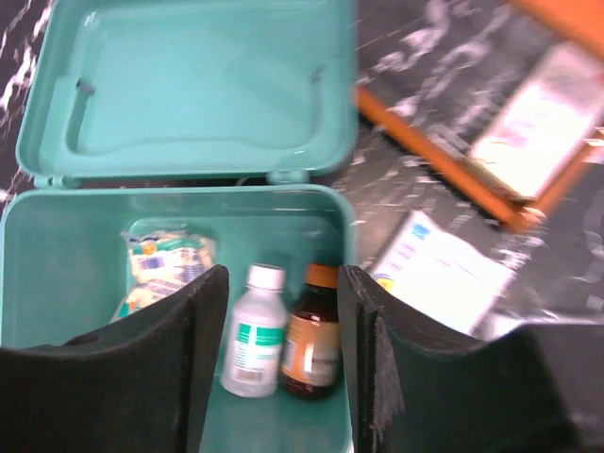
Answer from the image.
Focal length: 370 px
[request] How far does the point at (287, 430) lie from the point of view of this shot?
[reply] Approx. 24.8cm
[request] Which sits closer to the camera, the point at (169, 153) or the point at (116, 391), in this frame?
[reply] The point at (116, 391)
[request] Which of the point at (431, 331) or the point at (212, 438) is the shorter distance from the camera?
[reply] The point at (431, 331)
